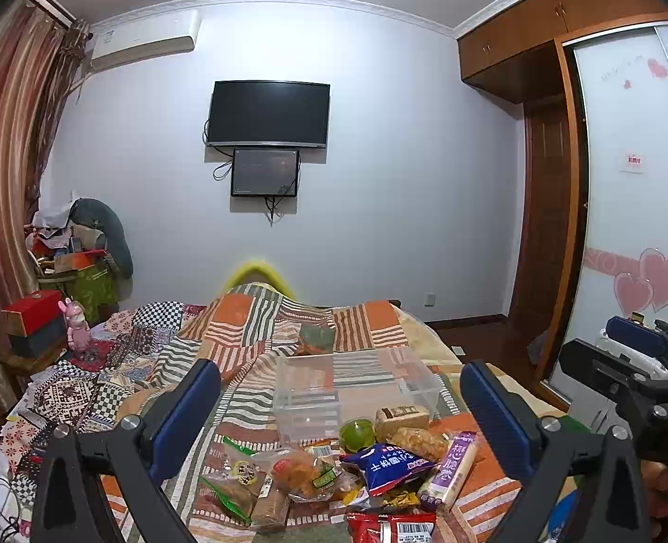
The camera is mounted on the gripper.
The distance from the camera to pixel (392, 514) comes out to 22.8 cm.
The distance from the camera to pixel (308, 374) comes out to 53.9 cm.
The distance from the camera to pixel (235, 282) comes out to 173.3 cm.
